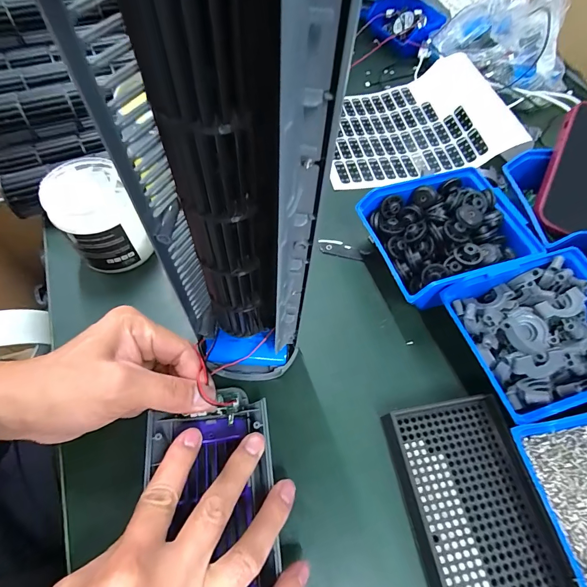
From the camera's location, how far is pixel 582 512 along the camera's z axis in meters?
0.247

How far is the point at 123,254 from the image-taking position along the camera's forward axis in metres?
0.328

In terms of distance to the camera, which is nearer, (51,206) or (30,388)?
(30,388)

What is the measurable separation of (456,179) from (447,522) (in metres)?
0.302

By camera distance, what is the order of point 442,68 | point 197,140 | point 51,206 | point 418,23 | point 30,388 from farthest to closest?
point 418,23, point 442,68, point 51,206, point 30,388, point 197,140

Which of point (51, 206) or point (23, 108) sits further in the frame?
point (23, 108)

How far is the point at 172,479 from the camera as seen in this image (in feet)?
0.728

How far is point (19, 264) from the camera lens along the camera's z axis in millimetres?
969

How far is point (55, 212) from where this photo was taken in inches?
11.51

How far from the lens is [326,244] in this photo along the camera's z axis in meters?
0.377

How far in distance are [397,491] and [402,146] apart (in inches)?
16.35

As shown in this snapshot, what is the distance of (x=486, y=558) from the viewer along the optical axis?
0.771 feet

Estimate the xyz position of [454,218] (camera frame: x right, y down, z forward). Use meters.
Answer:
(0.145, -0.068, 0.313)

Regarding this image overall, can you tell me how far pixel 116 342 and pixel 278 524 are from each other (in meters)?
0.156

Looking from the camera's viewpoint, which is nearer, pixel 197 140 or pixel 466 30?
pixel 197 140

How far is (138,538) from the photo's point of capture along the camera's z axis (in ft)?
0.609

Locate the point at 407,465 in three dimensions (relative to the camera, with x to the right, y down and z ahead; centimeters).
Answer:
(8.6, 12.9, 26.2)

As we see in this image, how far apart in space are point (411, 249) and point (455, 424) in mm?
153

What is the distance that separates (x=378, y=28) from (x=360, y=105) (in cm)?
21.6

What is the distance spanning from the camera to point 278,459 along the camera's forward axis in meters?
0.269

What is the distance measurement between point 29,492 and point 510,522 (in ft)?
1.322

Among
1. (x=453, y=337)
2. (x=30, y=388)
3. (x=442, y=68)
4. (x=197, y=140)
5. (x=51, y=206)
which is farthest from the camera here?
(x=442, y=68)

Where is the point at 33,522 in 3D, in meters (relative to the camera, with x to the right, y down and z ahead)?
(-0.235, 0.206, 0.313)
